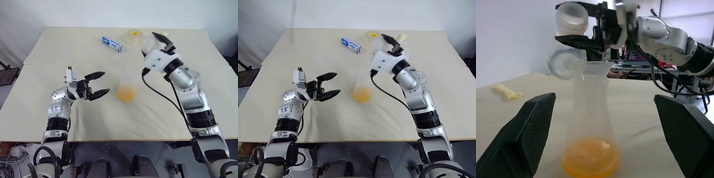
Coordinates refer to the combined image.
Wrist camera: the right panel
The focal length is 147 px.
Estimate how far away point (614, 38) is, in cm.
25.2
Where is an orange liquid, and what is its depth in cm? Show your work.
Pixel: (590, 161)
Edges: (561, 158), (618, 158)
Size in pixels = 618 − 561 = 57 px
True size ≈ 8.7 cm
Depth = focal length × true size / size in pixels = 147 × 8.7 / 57 = 22.4 cm
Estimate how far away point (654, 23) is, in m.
0.258
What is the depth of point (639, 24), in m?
0.246
